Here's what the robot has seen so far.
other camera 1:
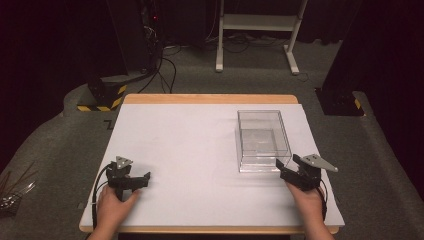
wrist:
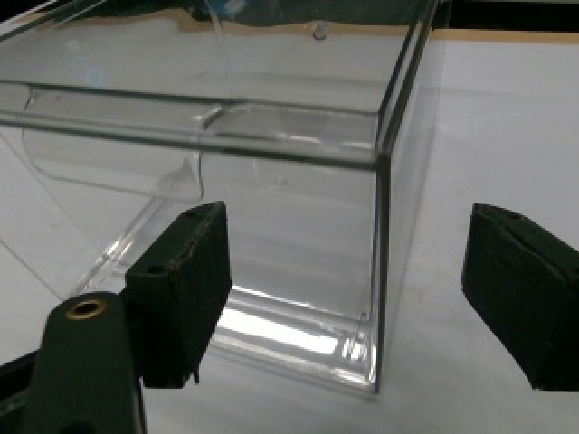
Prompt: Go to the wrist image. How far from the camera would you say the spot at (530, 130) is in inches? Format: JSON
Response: {"result_in": 9.6}

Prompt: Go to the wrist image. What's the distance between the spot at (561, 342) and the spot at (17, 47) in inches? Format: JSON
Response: {"result_in": 7.3}

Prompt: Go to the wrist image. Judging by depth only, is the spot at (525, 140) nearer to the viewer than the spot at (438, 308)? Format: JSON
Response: {"result": false}

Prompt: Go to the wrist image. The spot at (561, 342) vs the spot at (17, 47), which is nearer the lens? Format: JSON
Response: {"result": "spot at (561, 342)"}

